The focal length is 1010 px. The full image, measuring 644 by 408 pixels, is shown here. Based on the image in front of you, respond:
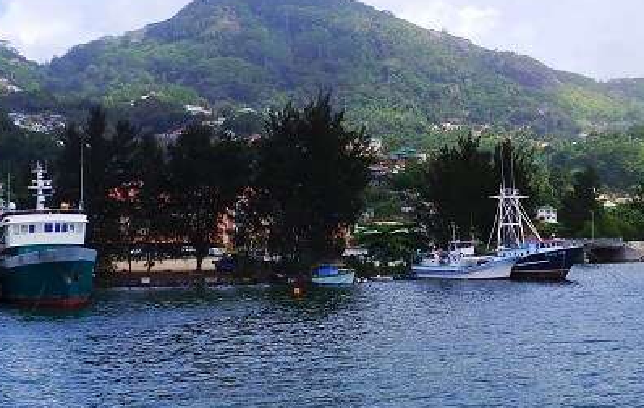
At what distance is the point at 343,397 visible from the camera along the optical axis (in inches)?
1701

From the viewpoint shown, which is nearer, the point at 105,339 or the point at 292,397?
the point at 292,397

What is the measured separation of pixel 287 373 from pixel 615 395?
15.8 m

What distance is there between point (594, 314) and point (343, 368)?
3227 centimetres

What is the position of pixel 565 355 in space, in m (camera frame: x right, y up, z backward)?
(13.13, -8.15, -54.63)

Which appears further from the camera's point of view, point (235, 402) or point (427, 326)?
point (427, 326)

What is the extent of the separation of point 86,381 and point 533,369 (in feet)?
70.8

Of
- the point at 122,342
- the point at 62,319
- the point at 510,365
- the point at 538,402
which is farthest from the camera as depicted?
the point at 62,319

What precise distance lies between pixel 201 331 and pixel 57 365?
16335 mm

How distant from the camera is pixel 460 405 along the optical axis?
40.7 meters

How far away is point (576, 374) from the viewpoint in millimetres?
48129

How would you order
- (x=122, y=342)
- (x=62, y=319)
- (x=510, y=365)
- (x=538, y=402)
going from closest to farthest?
1. (x=538, y=402)
2. (x=510, y=365)
3. (x=122, y=342)
4. (x=62, y=319)

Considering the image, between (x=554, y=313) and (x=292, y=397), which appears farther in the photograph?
(x=554, y=313)

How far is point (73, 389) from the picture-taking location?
46.2 metres

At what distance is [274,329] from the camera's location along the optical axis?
7010cm

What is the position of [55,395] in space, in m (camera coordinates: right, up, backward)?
(-11.62, -8.36, -44.63)

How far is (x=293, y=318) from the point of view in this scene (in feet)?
257

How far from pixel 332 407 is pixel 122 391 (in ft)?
33.9

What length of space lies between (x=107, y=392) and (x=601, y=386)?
2189cm

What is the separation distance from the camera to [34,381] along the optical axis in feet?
159

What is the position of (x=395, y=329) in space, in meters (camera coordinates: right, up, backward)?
(5.05, -8.58, -69.49)

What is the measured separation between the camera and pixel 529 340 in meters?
61.3

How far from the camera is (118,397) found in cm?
4393
